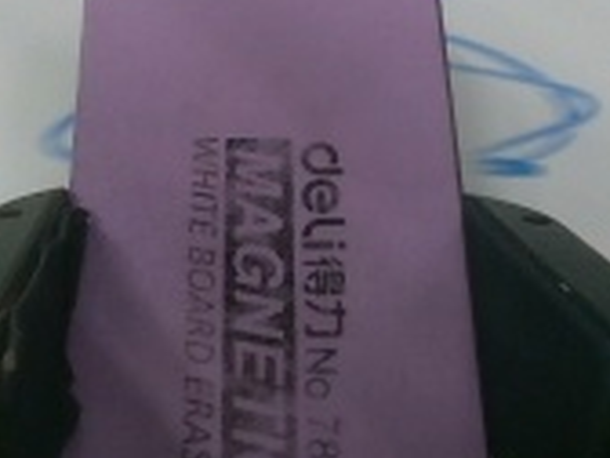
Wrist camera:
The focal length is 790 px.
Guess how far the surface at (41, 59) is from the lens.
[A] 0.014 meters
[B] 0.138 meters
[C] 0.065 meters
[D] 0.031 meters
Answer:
[B]
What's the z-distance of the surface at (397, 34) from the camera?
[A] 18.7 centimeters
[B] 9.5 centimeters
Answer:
[B]
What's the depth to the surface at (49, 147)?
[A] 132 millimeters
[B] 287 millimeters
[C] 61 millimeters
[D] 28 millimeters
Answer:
[A]
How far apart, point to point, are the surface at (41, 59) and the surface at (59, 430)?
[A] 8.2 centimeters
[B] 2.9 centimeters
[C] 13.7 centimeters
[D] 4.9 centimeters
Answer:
[A]
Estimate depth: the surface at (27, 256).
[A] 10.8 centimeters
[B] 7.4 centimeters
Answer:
[B]
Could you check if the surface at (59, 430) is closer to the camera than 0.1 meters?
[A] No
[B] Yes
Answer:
[B]
